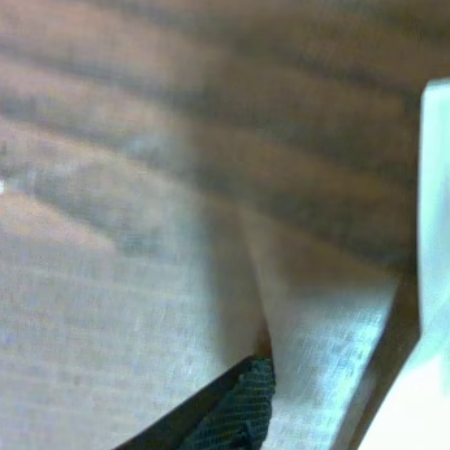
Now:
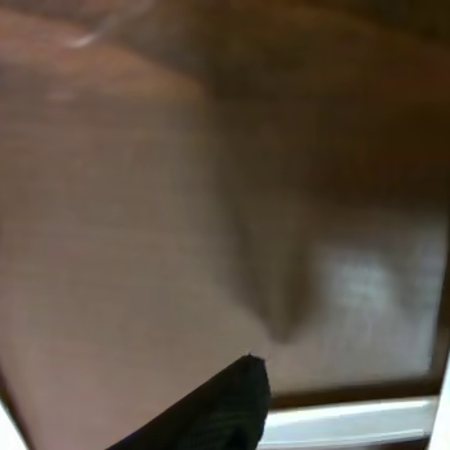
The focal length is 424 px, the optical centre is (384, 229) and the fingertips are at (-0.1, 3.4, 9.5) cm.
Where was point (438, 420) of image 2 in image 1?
out of view
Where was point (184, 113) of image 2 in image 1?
[90, 262]
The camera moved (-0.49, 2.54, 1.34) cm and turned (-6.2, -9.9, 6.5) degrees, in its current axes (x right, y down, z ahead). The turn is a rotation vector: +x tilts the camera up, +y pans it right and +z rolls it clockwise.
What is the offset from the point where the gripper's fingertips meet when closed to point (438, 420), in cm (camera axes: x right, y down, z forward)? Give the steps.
Same point in image 1: out of view, so can't triangulate
Estimated depth ~ 10.8 cm
Right of the camera = (x - centre x) * depth / focal length = (438 - 384) * 10.8 / 424 = 1.4 cm
Down from the camera = (y - centre y) * depth / focal length = (420 - 229) * 10.8 / 424 = 4.9 cm
From the fingertips = (right, down, depth) - fingertips = (1.4, 4.9, 10.8) - (-0.1, 3.4, 9.5) = (1.5, 1.5, 1.3) cm
Between the fingers? no
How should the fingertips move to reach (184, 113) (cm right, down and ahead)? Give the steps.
Same point in image 1: (90, 262)
Lens distortion: small
Corrected for the turn = (90, 262) rotated by (6.2, 9.9, -6.5) degrees = (191, 241)
Shift in y = 241 - 113 = 128 px
Pixels from centre = 241 - 229 = 12 px
Depth = (focal length * move down - pixels from centre * move ahead) / shift = (424 * 2.54 - 12 * 1.34) / 128 = (1076.96 - 16.08) / 128 = 1060.88 / 128 = 8.3 cm
Right of the camera = (x - centre x) * depth / focal length = (184 - 384) * 8.3 / 424 = -3.9 cm
Down from the camera = (y - centre y) * depth / focal length = (113 - 229) * 8.3 / 424 = -2.3 cm
From the fingertips = (right, down, depth) - fingertips = (-3.9, -2.3, 8.3) - (-0.1, 3.4, 9.5) = (-3.8, -5.7, -1.2) cm
Between the fingers? no
